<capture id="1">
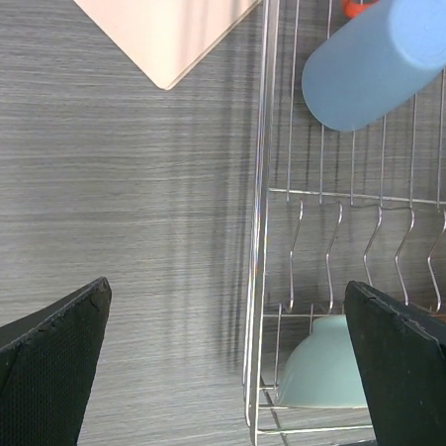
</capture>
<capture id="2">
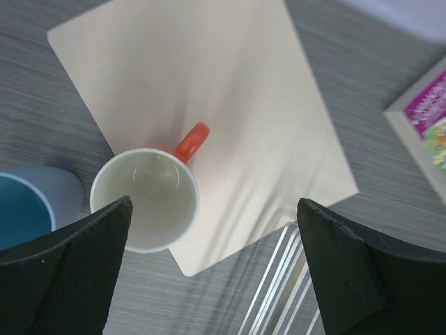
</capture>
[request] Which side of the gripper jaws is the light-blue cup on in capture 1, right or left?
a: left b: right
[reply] b
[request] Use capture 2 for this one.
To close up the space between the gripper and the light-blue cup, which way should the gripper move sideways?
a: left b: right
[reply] a
